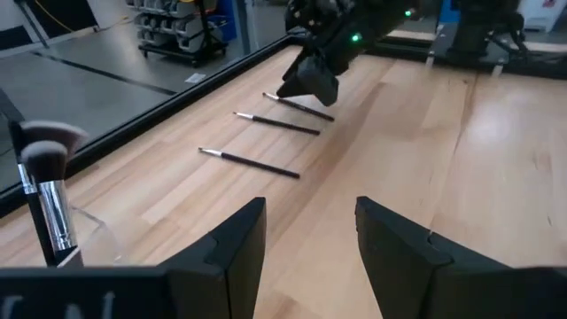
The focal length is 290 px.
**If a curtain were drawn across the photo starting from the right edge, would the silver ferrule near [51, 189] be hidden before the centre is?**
no

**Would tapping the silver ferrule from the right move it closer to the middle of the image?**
no

